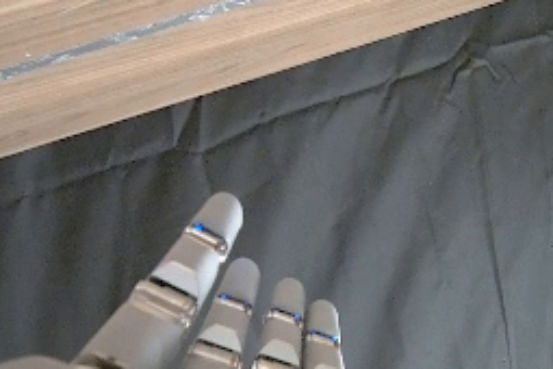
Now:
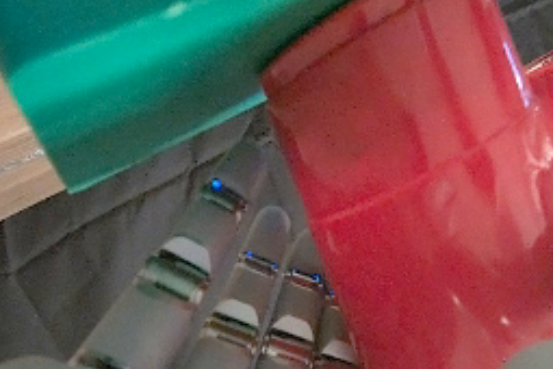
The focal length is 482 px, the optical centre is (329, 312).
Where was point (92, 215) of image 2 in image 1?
[285, 109]
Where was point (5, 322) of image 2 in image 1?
[184, 202]
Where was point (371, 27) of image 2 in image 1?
out of view
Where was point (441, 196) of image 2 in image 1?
out of view
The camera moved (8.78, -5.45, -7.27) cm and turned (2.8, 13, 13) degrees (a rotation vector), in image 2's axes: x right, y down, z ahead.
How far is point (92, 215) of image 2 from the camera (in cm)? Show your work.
Match in image 1: (285, 109)
Lens distortion: small, but non-square pixels can throw off triangulation
Estimated depth ≈ 68.9 cm
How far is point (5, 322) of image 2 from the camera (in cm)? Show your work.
Match in image 1: (184, 202)
Lens distortion: small, but non-square pixels can throw off triangulation
Estimated depth ≈ 65.4 cm
